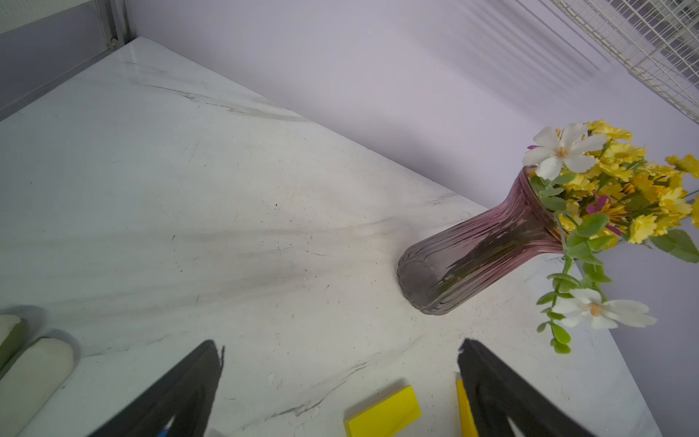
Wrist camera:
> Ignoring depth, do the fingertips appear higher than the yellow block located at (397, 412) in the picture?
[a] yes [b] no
a
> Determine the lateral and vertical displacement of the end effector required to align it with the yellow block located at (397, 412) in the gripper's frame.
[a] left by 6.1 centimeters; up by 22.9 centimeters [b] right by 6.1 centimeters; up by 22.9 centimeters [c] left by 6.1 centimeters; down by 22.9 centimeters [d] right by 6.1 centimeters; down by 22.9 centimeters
d
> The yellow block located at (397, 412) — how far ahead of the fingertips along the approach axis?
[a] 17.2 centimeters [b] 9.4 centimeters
b
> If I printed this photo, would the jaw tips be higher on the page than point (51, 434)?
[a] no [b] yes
b
